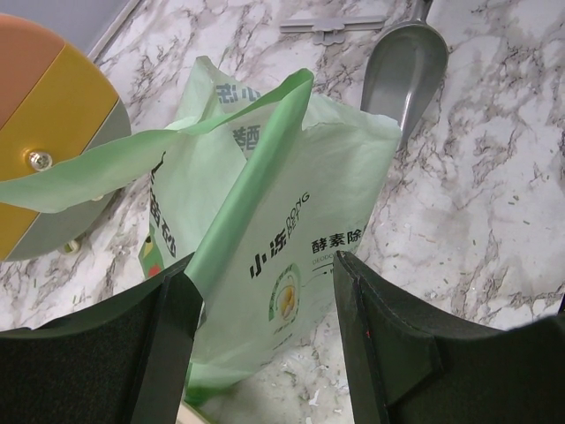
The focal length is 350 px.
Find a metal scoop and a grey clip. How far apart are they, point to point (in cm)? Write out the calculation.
Metal scoop: at (407, 64), depth ≈ 37.5 cm
Grey clip: at (328, 30), depth ≈ 47.8 cm
Gap across the image ≈ 11.8 cm
Depth gap = 47.8 - 37.5 = 10.3 cm
Straight-line distance = √(gap across the image² + depth gap²) = √(11.8² + 10.3²) = 15.7 cm
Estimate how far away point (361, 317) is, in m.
0.099
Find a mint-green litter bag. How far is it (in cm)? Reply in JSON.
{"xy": [267, 181], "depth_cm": 14.3}
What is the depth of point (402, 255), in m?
0.382
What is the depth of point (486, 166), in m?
0.396
